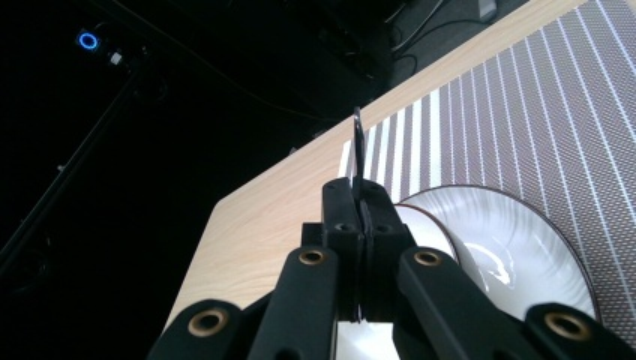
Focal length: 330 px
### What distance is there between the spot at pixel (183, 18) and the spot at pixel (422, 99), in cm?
134.5 centimetres

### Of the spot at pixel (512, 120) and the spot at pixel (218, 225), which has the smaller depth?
The spot at pixel (512, 120)

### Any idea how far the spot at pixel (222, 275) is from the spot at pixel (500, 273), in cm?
48.0 centimetres

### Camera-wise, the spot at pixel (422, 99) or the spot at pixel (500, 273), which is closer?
The spot at pixel (500, 273)

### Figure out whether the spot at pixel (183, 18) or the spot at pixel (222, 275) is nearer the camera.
The spot at pixel (222, 275)

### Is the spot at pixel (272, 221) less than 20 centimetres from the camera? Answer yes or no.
No

